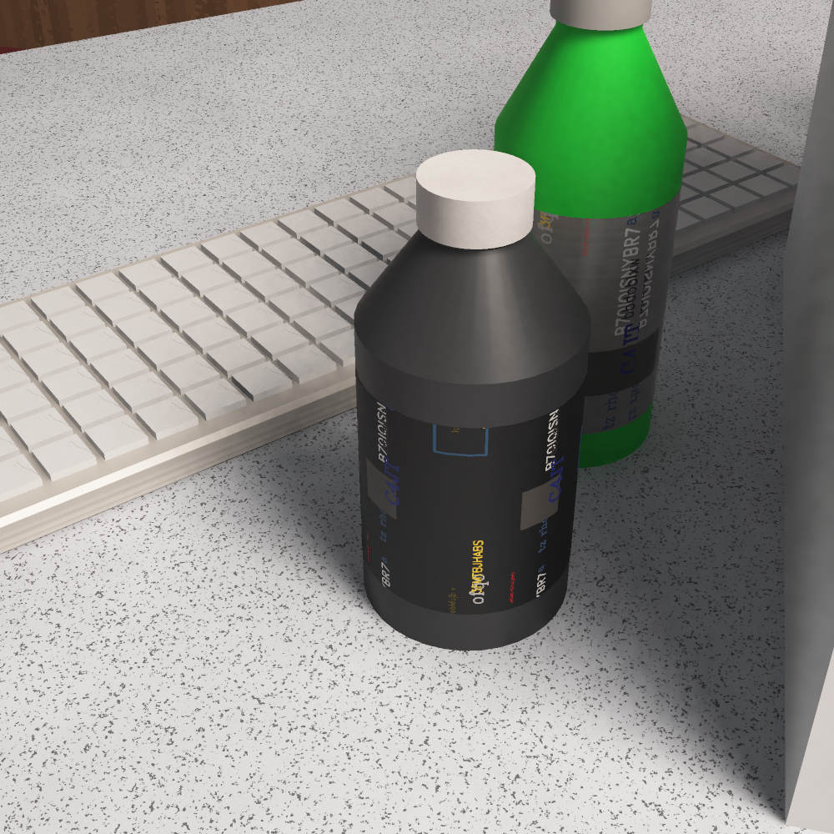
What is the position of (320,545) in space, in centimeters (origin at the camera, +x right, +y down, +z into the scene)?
(-3.1, 4.2, 41.0)

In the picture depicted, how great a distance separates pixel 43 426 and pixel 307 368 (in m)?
0.10

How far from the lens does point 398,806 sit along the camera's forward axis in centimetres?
32.9

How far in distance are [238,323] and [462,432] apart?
18.6cm

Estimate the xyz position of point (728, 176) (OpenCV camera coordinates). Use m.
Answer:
(0.145, -0.112, 0.590)

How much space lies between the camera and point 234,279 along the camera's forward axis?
1.690 feet

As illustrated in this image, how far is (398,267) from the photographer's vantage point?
0.33m

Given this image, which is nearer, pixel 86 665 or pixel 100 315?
pixel 86 665

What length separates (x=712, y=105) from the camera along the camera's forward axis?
0.70m

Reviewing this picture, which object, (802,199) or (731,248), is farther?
(731,248)

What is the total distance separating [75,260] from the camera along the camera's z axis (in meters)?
0.56

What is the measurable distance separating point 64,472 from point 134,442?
0.03 meters

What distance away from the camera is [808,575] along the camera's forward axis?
0.34 metres

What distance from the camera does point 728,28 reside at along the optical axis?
2.628 ft

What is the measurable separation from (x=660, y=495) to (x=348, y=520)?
0.349 ft

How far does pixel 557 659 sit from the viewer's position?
37.0 centimetres

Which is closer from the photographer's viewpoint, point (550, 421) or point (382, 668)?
point (550, 421)
